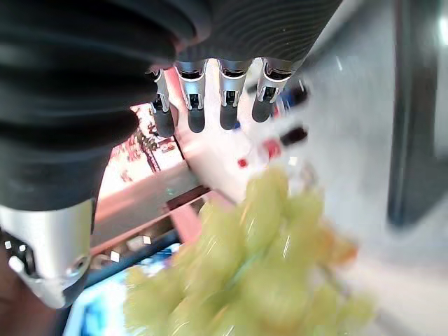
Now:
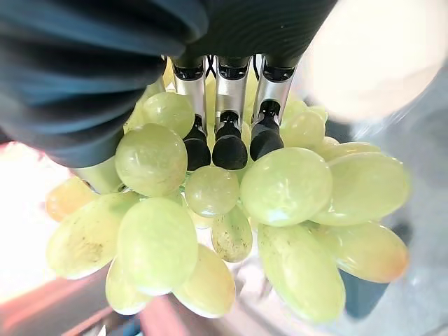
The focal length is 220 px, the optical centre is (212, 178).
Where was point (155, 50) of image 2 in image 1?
on the gripper
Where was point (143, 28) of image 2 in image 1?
on the gripper
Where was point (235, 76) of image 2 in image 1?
on the gripper
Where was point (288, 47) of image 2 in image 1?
on the gripper
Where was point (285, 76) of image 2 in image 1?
on the gripper
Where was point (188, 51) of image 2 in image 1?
on the gripper
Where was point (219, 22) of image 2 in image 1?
on the gripper
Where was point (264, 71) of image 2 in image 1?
on the gripper
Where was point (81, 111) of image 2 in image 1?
on the gripper
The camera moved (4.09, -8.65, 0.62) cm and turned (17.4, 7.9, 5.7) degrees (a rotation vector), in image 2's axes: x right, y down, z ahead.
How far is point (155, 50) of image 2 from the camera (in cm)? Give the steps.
In image 1: it moves with the camera, so can't triangulate
Estimated depth ≈ 5.2 cm
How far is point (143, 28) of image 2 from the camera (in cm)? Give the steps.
In image 1: it moves with the camera, so can't triangulate
Estimated depth ≈ 4.4 cm
